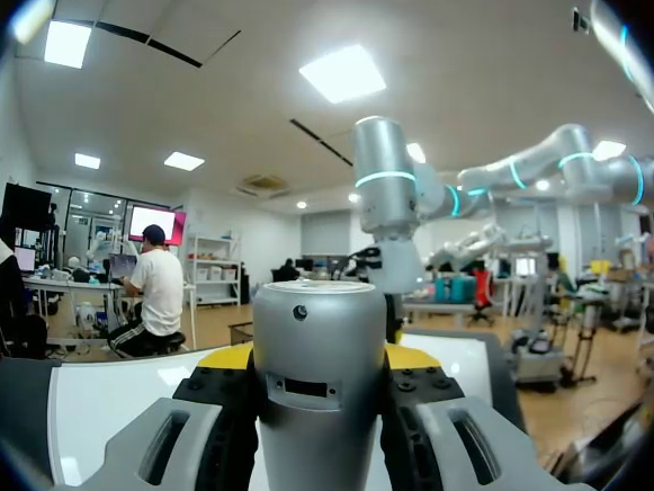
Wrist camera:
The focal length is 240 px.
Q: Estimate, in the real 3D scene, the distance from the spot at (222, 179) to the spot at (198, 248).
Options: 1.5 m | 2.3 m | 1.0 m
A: 1.5 m
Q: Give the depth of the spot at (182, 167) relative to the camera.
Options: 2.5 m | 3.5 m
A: 3.5 m
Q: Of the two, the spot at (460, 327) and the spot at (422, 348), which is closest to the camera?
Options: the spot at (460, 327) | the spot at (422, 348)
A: the spot at (422, 348)
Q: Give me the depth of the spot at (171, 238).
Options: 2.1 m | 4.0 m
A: 2.1 m
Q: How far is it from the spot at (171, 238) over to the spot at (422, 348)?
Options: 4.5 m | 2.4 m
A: 2.4 m
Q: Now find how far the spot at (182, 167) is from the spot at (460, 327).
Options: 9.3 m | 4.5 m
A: 4.5 m
